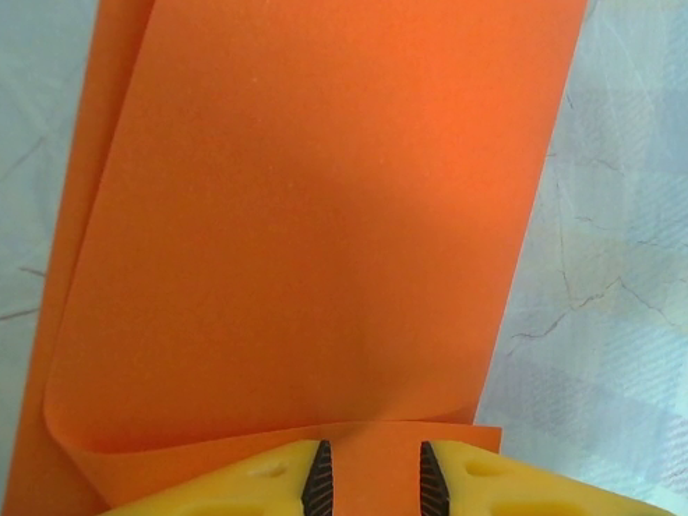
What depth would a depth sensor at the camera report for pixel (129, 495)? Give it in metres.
0.072 m
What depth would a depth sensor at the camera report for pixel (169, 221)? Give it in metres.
0.068 m
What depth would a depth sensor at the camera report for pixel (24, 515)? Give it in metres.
0.064 m
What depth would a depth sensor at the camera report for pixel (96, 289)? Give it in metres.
0.064 m
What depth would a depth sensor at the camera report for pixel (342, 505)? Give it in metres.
0.102 m
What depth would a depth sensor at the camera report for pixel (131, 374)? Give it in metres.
0.069 m
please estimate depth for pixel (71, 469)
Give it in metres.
0.066 m
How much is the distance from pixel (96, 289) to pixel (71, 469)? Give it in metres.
0.022 m
